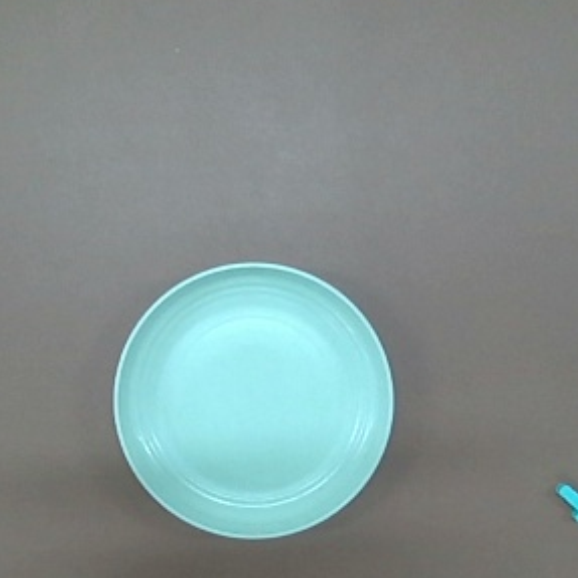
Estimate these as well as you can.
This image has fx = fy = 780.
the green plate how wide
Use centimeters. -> 19.7 centimeters.
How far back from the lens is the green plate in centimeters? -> 57.1 centimeters.
